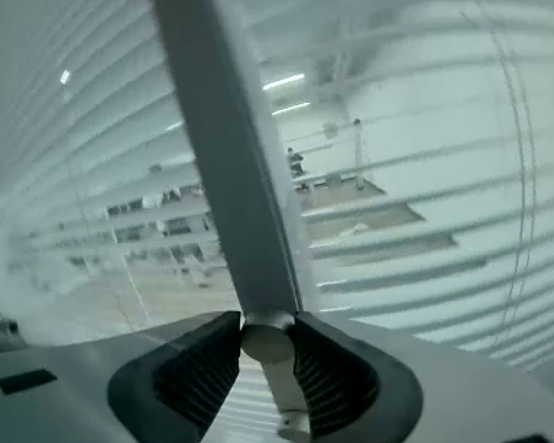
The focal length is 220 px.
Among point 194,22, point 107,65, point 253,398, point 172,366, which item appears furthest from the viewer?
point 253,398

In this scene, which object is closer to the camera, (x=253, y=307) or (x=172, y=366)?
(x=172, y=366)

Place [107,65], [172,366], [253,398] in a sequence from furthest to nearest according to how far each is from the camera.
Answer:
[253,398] > [107,65] > [172,366]

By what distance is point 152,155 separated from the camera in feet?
0.413

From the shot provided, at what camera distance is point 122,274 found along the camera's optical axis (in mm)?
167

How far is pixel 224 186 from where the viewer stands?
0.336ft

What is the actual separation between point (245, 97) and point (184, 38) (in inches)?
1.96

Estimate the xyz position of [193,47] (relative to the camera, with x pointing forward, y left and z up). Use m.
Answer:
(0.087, 0.042, 0.088)

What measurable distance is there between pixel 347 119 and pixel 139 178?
0.449 feet

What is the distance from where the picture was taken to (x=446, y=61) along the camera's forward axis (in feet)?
0.242

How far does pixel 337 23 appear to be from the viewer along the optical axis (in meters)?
0.079

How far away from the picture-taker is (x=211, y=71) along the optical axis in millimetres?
89

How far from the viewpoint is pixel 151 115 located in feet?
0.380

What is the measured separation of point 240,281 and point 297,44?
0.406 ft

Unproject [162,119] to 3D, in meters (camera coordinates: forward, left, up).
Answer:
(0.115, 0.070, 0.062)

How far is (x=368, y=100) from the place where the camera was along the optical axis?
0.089 metres

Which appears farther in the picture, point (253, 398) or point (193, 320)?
point (253, 398)

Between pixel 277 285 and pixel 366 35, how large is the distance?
13.1 centimetres

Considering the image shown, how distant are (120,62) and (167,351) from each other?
174 millimetres

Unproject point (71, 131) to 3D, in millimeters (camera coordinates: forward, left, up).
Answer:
(133, 176, 74)

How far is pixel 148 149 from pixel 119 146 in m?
0.029

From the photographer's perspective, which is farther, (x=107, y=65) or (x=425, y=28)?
(x=107, y=65)

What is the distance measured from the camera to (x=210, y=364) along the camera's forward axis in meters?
0.078
